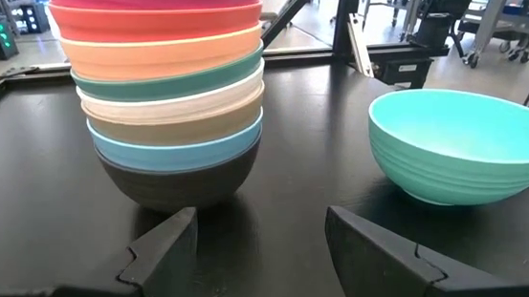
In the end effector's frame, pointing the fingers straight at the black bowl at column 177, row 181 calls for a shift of 5.1 cm left and 2.8 cm down.
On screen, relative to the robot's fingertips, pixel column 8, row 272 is lower.
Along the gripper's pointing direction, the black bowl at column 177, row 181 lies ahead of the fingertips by 10.6 cm.
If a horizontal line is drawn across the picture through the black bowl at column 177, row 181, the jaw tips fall below it.
